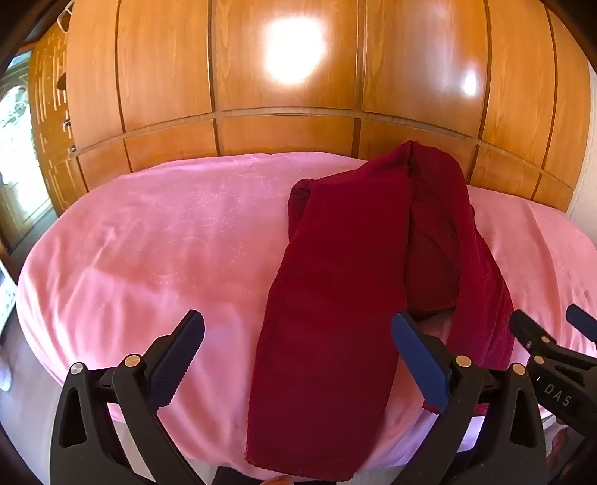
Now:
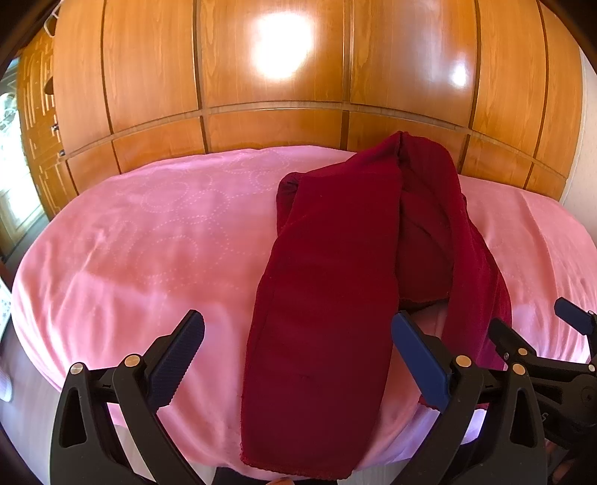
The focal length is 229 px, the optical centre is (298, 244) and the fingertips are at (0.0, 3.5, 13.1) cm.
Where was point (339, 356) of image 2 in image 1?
[348, 360]
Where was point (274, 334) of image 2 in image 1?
[285, 337]
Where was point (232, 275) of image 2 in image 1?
[244, 278]
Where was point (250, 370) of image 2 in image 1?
[260, 371]
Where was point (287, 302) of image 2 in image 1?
[299, 306]
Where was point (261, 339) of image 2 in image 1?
[271, 341]
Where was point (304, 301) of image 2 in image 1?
[315, 306]
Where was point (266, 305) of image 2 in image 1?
[278, 308]
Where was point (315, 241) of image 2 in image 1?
[327, 249]
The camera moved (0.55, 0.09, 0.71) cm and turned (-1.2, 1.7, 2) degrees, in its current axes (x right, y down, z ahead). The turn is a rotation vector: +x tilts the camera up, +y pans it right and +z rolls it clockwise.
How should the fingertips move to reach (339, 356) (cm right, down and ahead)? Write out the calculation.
Same point in image 1: (348, 360)
Lens distortion: too large to triangulate
Depth by eye ≈ 16.8 cm
Right of the camera ≈ 3.4 cm
Down from the camera ≈ 9.1 cm
Offset = (right, down, depth) − fingertips = (3.4, 9.1, 16.8) − (0.0, 3.5, 13.1) = (3.4, 5.6, 3.7) cm
Would the fingertips close on that exact spot? no
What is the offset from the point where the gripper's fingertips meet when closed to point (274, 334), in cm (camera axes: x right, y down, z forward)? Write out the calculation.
Same point in image 1: (285, 337)
Lens distortion: small
Corrected for the turn = (285, 337) rotated by (1.2, -1.7, -2) degrees = (281, 332)
Shift in x = 281 − 274 = 7 px, too small to triangulate
Depth by eye ≈ 18.4 cm
Right of the camera ≈ -2.0 cm
Down from the camera ≈ 7.7 cm
Offset = (right, down, depth) − fingertips = (-2.0, 7.7, 18.4) − (0.0, 3.5, 13.1) = (-2.0, 4.2, 5.3) cm
Would the fingertips close on that exact spot? no
